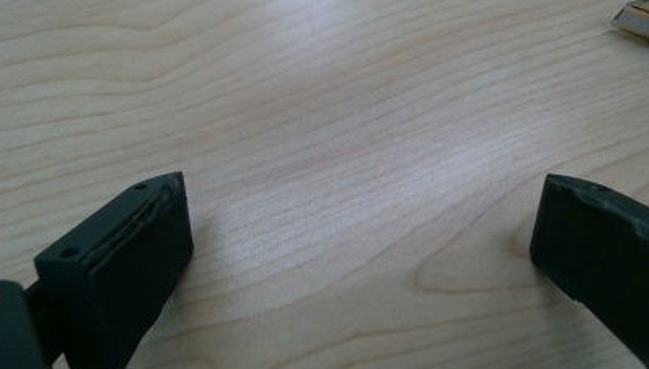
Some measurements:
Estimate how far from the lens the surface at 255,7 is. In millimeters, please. ~134 millimeters.
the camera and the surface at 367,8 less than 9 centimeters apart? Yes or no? No.
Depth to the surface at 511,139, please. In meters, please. ~0.11 meters.
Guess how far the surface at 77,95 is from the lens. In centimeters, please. ~12 centimeters.
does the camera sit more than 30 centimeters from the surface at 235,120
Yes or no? No.
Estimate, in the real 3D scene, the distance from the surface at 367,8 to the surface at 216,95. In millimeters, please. ~66 millimeters.
